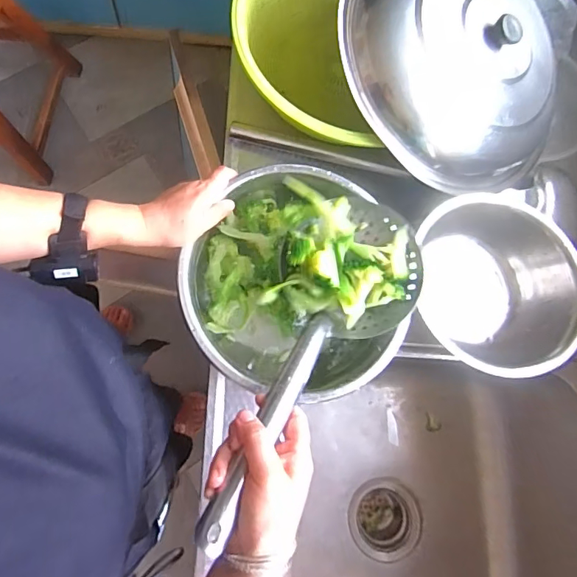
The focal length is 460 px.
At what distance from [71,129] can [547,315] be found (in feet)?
4.411

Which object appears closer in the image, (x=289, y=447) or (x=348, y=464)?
(x=289, y=447)

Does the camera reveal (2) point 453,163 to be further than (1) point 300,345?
Yes

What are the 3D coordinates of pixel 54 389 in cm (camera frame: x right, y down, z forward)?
(-13.6, 5.5, 26.1)

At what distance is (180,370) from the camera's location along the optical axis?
1.206 meters

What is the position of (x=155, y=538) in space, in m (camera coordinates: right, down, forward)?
(-0.154, 0.265, 0.551)

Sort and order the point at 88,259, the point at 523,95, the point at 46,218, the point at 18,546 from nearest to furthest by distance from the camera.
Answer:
1. the point at 18,546
2. the point at 46,218
3. the point at 88,259
4. the point at 523,95

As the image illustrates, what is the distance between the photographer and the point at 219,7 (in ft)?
3.939

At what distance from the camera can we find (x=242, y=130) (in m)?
0.608

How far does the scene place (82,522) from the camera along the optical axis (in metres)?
0.251

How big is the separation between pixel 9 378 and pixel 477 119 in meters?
0.542

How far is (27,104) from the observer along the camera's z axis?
1.270m

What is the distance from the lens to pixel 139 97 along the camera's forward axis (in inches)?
53.58

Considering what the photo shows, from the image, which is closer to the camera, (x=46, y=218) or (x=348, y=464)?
(x=46, y=218)

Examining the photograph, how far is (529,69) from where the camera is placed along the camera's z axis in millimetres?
555

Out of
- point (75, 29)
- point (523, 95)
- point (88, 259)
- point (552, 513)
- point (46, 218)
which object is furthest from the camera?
point (75, 29)

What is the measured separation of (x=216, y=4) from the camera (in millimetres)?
1188

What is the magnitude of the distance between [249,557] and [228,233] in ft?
1.030

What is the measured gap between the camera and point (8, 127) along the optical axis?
1073 millimetres

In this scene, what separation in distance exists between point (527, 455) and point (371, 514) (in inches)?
10.10

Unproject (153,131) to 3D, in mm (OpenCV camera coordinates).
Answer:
(-445, -518, 1383)

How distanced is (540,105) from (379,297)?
12.71 inches

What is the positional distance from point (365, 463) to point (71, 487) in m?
0.634
